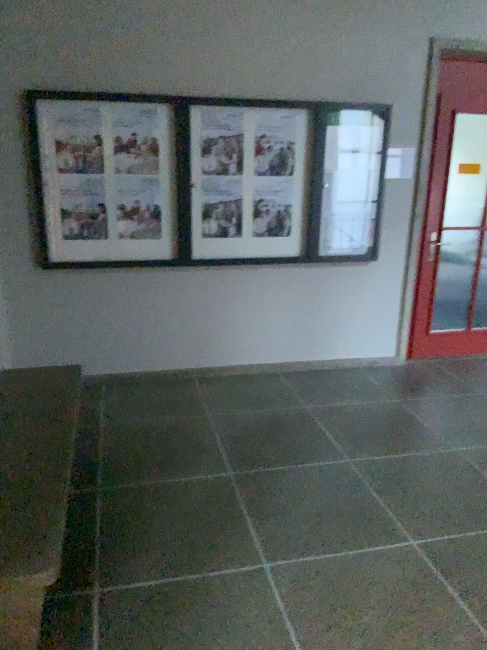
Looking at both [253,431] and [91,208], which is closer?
[253,431]

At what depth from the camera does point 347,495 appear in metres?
2.73

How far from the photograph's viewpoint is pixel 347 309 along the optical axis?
4.35 m

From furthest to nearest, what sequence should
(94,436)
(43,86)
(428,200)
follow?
(428,200), (43,86), (94,436)

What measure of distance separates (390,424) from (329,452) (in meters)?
0.57

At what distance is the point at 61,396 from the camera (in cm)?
269

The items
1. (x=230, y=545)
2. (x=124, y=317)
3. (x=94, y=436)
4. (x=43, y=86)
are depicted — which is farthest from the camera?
(x=124, y=317)

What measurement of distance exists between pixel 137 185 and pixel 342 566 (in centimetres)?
268

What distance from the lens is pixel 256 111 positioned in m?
3.76

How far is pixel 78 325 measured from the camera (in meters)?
3.88

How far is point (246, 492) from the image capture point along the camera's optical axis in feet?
8.95

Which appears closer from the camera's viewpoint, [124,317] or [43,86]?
[43,86]

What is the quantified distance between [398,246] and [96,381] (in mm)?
2538

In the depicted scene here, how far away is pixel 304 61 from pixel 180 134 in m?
1.00

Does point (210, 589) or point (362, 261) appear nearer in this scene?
point (210, 589)

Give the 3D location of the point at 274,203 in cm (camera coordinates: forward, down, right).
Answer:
(397, -84, 23)

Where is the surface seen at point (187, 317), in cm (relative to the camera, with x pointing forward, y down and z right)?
(407, 0, -41)

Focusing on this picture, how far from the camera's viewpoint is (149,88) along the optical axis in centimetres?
356

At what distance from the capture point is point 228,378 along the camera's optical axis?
4148 mm

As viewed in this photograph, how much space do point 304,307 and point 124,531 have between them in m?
2.34

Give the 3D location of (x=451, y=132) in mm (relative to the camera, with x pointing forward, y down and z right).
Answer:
(4168, -1425, 1604)

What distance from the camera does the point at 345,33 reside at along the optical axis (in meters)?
3.74

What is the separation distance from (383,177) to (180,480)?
8.80ft
